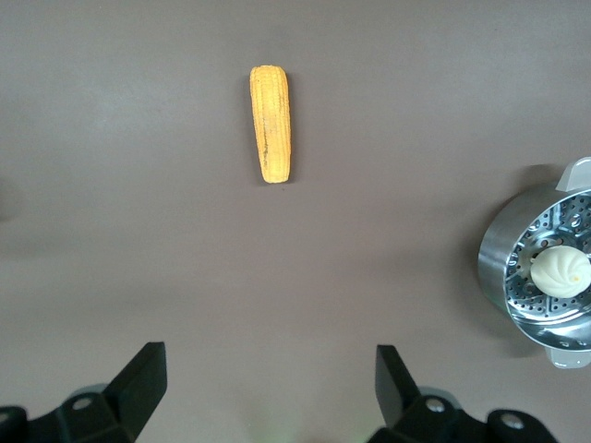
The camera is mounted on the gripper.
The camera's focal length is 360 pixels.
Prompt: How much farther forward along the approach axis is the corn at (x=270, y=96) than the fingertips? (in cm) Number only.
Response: 31.9

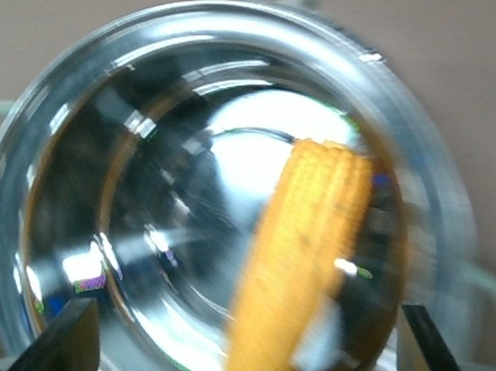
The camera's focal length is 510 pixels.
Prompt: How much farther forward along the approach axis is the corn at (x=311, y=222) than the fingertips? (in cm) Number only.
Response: 11.2

